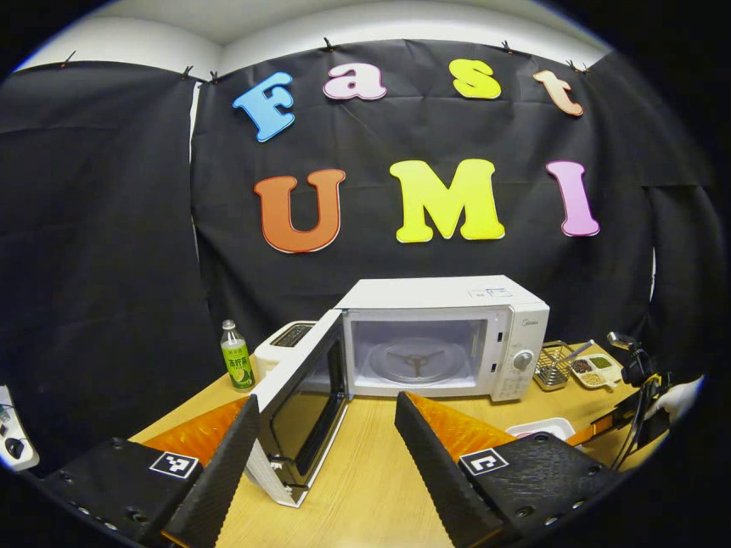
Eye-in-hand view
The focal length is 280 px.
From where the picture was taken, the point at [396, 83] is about 71.9 centimeters away.
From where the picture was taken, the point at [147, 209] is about 62.3 centimeters away.
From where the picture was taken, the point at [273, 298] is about 82.3 centimeters away.
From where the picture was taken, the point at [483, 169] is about 74.2 centimeters away.
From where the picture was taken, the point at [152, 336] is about 64.6 centimeters away.
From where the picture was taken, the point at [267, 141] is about 77.8 centimeters away.
